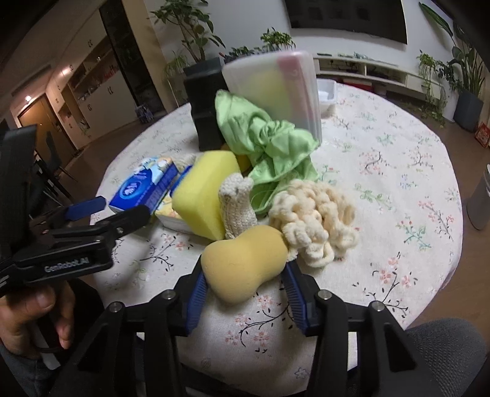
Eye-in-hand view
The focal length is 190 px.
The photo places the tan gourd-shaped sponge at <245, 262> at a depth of 10cm.
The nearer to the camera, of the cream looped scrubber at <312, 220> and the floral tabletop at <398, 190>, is the cream looped scrubber.
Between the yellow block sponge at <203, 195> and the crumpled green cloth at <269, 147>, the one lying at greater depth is the crumpled green cloth.
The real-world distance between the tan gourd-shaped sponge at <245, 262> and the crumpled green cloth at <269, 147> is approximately 10cm.
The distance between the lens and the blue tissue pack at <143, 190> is 16cm.
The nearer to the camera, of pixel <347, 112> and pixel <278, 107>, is pixel <278, 107>.
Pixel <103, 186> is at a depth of 29cm.
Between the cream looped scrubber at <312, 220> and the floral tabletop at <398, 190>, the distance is 13cm.
